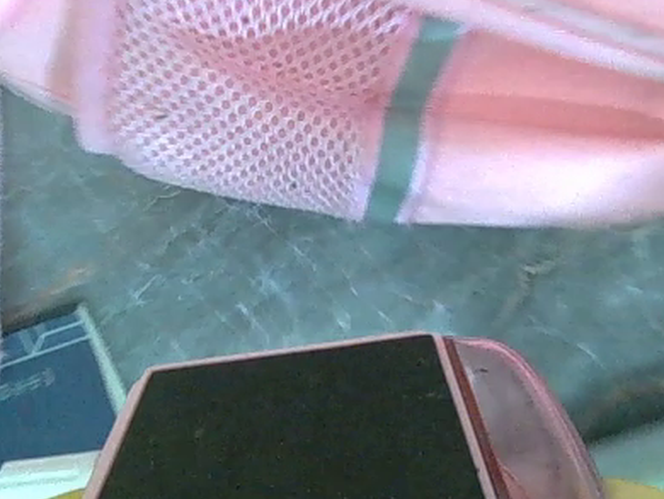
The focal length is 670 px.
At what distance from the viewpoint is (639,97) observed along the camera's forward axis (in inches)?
6.32

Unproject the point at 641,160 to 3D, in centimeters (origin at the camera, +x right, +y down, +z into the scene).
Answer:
(7.4, -2.1, 16.1)

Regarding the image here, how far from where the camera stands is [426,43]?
0.16 metres

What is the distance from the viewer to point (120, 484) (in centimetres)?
7.6

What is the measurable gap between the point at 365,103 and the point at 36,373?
5.46 inches

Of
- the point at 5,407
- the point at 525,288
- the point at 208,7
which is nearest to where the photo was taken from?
the point at 208,7

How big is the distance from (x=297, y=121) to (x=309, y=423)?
0.10m

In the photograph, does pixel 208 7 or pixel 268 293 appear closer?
pixel 208 7

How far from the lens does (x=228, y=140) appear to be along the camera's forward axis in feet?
0.55

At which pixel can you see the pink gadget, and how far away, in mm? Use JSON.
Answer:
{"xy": [293, 472], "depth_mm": 74}

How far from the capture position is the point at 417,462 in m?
0.07

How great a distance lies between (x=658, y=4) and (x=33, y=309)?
0.20m

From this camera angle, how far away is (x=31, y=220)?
0.714ft

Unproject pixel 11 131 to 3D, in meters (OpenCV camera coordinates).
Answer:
(-0.101, -0.037, 0.212)

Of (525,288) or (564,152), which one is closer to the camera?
(564,152)

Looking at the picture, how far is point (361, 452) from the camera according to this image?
0.08 meters

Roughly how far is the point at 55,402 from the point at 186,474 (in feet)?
0.53

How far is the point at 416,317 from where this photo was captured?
9.59 inches
